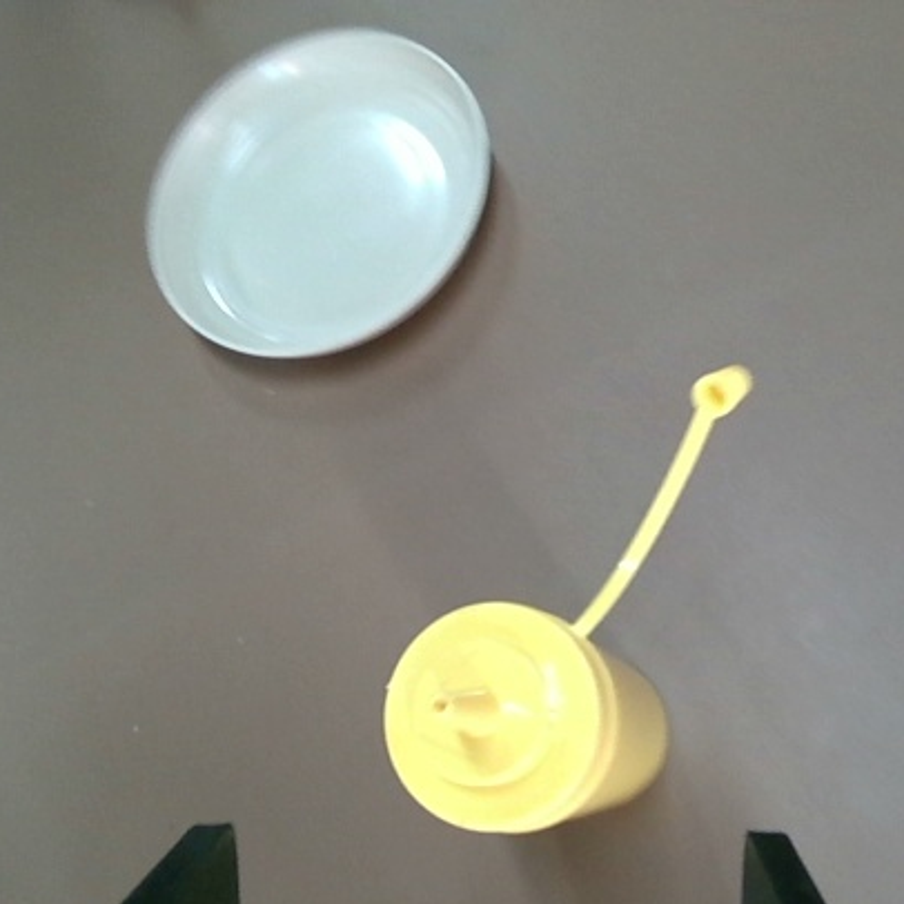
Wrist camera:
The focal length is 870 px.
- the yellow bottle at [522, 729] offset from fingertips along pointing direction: 2 inches.
